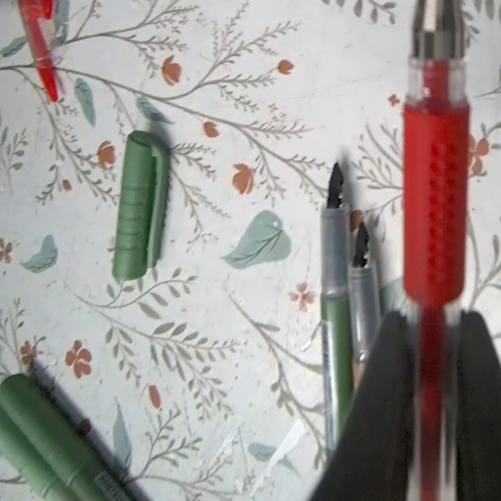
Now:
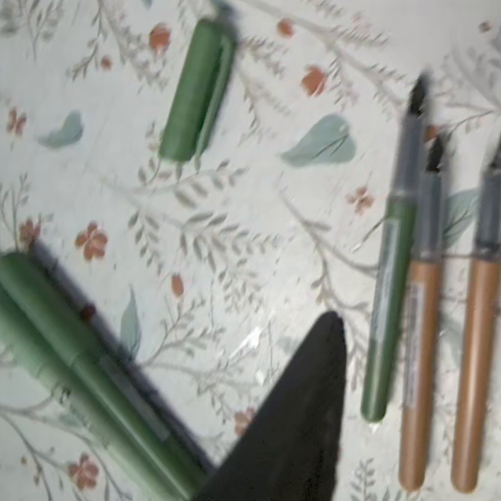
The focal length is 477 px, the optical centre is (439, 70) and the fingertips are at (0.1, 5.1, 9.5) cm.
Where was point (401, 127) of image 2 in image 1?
[323, 221]
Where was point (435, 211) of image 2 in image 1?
[369, 305]
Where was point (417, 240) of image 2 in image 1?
[355, 339]
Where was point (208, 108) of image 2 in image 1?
[152, 220]
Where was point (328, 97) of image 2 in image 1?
[258, 193]
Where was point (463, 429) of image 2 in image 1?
out of view
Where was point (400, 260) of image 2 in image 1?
[342, 363]
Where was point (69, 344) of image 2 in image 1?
[66, 464]
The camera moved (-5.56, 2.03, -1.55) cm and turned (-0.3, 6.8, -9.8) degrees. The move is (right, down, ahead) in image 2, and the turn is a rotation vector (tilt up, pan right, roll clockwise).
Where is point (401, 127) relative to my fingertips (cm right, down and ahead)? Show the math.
Same point in image 1: (323, 221)
Lens distortion: small
Without the rotation = (323, 221) rotated by (0.3, -6.8, 9.8) degrees = (236, 197)
Shift in x = 236 − 401 = -165 px
Pixels from centre = 236 − 439 = -203 px
Depth = (focal length × move right − pixels from centre × move ahead) ÷ shift = (477 × (-5.56) − (-203) × (-1.55)) ÷ (-165) = (-2652.12 − 314.65) ÷ (-165) = -2966.77 ÷ (-165) = 18.0 cm
Right of the camera = (x − centre x) × depth ÷ focal length = (401 − 439) × 18.0 ÷ 477 = -1.4 cm
Down from the camera = (y − centre y) × depth ÷ focal length = (127 − 70) × 18.0 ÷ 477 = 2.2 cm
From the fingertips = (right, down, depth) − fingertips = (-1.4, 2.2, 18.0) − (0.1, 5.1, 9.5) = (-1.5, -2.9, 8.5) cm
Between the fingers? no
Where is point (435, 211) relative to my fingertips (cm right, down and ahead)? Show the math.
Same point in image 1: (369, 305)
Lens distortion: small
Without the rotation = (369, 305) rotated by (0.3, -6.8, 9.8) degrees = (270, 288)
Shift in x = 270 − 435 = -165 px
Pixels from centre = 270 − 439 = -169 px
Depth = (focal length × move right − pixels from centre × move ahead) ÷ shift = (477 × (-5.56) − (-169) × (-1.55)) ÷ (-165) = (-2652.12 − 261.95) ÷ (-165) = -2914.07 ÷ (-165) = 17.7 cm
Right of the camera ≈ -0.1 cm
Down from the camera ≈ 4.8 cm
From the fingertips = (right, down, depth) − fingertips = (-0.1, 4.8, 17.7) − (0.1, 5.1, 9.5) = (-0.2, -0.3, 8.2) cm
Between the fingers? no
